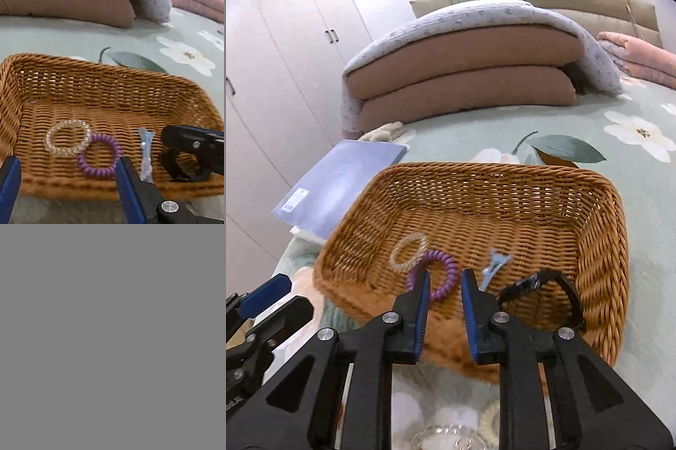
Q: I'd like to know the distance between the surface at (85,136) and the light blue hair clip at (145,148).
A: 7.5cm
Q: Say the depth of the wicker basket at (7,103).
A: 23.5cm
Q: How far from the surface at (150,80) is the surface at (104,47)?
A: 21.9cm
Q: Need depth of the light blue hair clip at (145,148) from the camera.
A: 27.4cm
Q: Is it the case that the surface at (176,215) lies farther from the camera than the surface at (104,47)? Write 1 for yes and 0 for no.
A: 0
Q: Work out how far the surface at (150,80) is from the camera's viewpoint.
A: 33.4cm
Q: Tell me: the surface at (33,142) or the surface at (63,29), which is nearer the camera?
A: the surface at (33,142)
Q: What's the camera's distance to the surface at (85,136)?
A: 24.8cm
